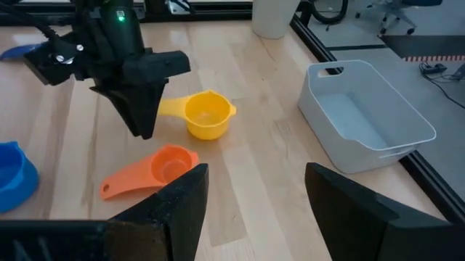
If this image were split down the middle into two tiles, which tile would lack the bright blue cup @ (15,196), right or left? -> right
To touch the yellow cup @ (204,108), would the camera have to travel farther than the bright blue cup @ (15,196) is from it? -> yes
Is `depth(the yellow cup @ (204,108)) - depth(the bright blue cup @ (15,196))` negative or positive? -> positive
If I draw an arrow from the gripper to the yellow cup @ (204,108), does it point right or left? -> left
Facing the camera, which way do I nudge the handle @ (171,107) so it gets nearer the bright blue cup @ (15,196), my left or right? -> right
